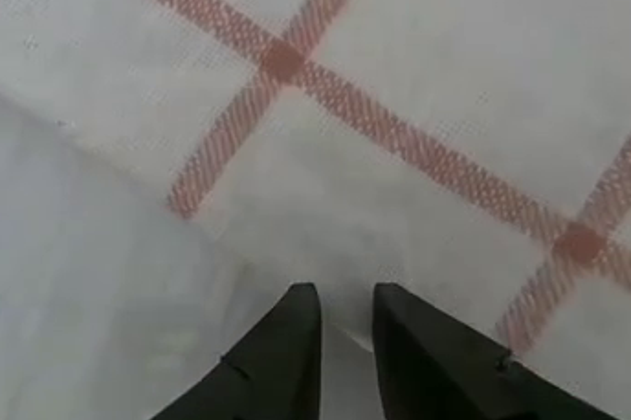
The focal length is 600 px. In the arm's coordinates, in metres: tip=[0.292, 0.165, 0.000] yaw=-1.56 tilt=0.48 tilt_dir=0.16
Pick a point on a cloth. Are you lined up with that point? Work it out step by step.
Cloth: at (498, 94)
Spot straight below the gripper: (347, 322)
Offset right in the image ≈ 0.028 m
Offset up in the image ≈ 0.043 m
Image right, in the arm's axes = (cos(yaw), sin(yaw)) = (cos(-1.56), sin(-1.56)) = (0.011, -1.000)
Image up, in the arm's axes = (-sin(yaw), cos(yaw)) = (1.000, 0.011)
Move = offset right * image right + offset up * image up = 0.028 * (0.011, -1.000) + 0.043 * (1.000, 0.011) = (0.043, -0.028) m
New position = tip + move = (0.292, 0.165) + (0.043, -0.028) = (0.335, 0.137) m
Length of the move = sqrt(0.043^2 + (-0.028)^2) = 0.051 m
Lined up (within 0.02 m)? 0.051 >= 0.02, so no
